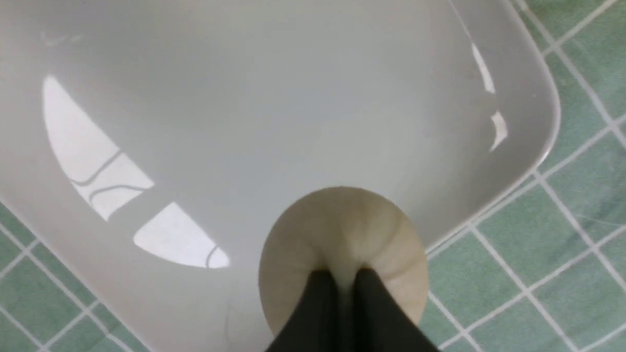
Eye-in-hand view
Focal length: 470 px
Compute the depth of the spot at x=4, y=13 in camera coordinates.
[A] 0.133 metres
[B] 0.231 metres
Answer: B
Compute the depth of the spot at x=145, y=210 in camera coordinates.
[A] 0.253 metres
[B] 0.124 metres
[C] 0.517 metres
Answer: A
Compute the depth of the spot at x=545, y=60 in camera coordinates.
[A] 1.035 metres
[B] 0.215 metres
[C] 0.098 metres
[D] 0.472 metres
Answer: B
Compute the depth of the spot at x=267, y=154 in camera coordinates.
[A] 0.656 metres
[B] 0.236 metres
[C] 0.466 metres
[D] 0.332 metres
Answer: B
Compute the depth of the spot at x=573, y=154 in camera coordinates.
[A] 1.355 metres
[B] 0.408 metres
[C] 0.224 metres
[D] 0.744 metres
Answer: C
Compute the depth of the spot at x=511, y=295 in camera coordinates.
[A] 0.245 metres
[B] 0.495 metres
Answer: A
